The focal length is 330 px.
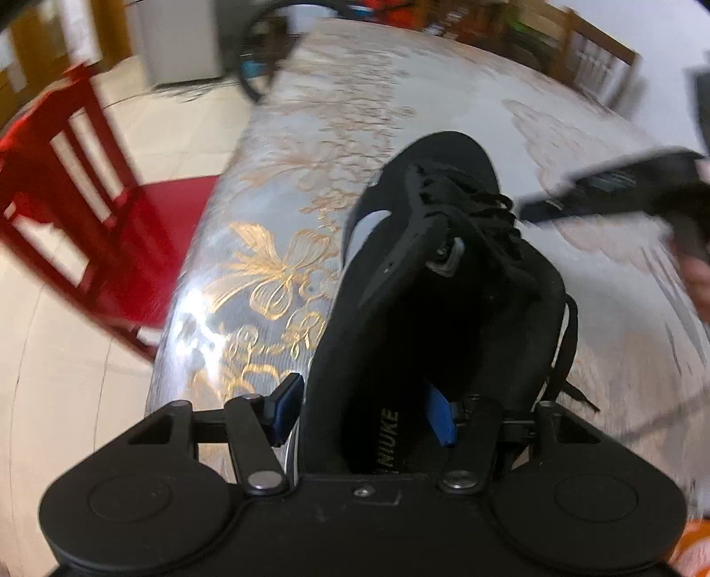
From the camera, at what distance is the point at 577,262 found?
28.1 cm

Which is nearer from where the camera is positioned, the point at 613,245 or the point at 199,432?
the point at 199,432

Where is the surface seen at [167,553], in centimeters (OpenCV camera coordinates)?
(-3.2, 4.0, 3.5)

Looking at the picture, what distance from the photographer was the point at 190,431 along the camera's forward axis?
0.246 ft

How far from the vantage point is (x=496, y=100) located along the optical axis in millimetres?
404

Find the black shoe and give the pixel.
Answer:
[443, 274]

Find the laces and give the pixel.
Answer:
(488, 209)

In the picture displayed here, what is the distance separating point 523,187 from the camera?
314 millimetres

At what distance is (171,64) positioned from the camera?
1.339 m

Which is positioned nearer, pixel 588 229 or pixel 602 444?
pixel 602 444

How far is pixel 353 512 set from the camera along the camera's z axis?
2.04 inches

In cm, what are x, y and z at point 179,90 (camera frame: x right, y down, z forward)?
(-111.8, -130.5, 147.1)

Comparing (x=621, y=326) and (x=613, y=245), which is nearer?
(x=621, y=326)

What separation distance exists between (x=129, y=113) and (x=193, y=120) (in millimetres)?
553

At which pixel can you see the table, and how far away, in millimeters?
[311,133], 297 millimeters

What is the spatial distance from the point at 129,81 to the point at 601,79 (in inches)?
112.18

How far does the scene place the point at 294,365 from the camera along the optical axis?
0.660ft

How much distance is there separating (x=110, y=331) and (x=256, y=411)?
74.2 centimetres

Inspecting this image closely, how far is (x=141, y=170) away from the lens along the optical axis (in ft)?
3.894

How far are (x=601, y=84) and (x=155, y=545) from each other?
1.671m
